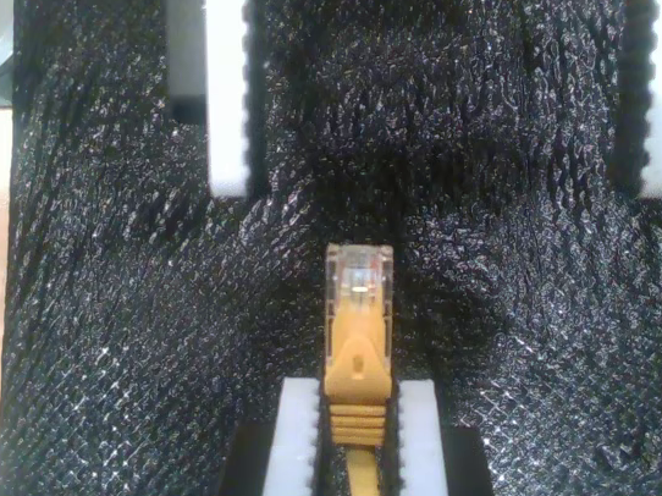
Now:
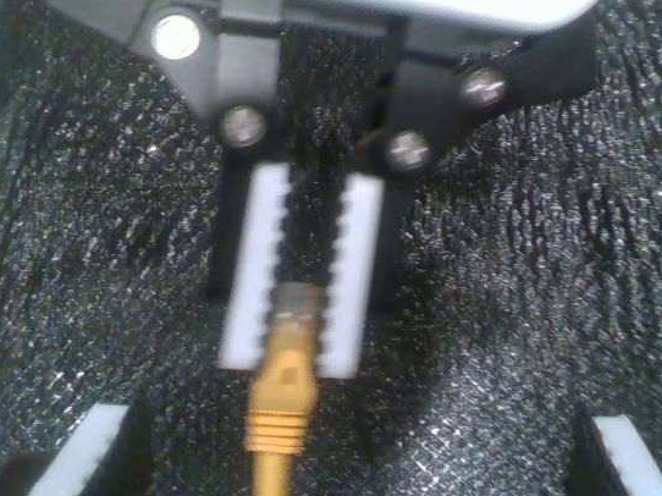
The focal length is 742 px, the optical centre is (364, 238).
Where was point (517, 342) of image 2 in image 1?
[564, 299]
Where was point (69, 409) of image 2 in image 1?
[115, 384]
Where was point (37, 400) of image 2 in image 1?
[84, 376]
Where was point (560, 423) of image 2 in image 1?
[612, 380]
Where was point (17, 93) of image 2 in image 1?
[49, 72]
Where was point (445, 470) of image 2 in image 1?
[496, 432]
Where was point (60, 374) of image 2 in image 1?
[105, 349]
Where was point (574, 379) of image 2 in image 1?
[625, 335]
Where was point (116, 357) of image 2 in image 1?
[160, 330]
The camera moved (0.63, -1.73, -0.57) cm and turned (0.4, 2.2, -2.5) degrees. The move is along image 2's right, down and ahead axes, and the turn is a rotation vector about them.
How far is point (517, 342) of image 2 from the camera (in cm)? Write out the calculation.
Match in image 1: (564, 299)
Lens distortion: small
Without the rotation = (564, 299) rotated by (-0.4, -2.2, 2.5) degrees = (531, 312)
Disparity in y = 312 - 342 = -30 px
Pixels from centre = 312 - 238 = 74 px
Depth = (focal length × move down - pixels from centre × move ahead) / disparity = (742 × (-1.73) - 74 × (-0.57)) / (-30) = (-1283.66 - (-42.18)) / (-30) = -1241.48 / (-30) = 41.4 cm
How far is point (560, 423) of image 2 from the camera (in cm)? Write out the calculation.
Match in image 1: (612, 380)
Lens distortion: small
Without the rotation = (612, 380) rotated by (-0.4, -2.2, 2.5) degrees = (575, 394)
Disparity in y = 394 - 423 = -29 px
Pixels from centre = 394 - 238 = 156 px
Depth = (focal length × move down - pixels from centre × move ahead) / disparity = (742 × (-1.73) - 156 × (-0.57)) / (-29) = (-1283.66 - (-88.92)) / (-29) = -1194.74 / (-29) = 41.2 cm
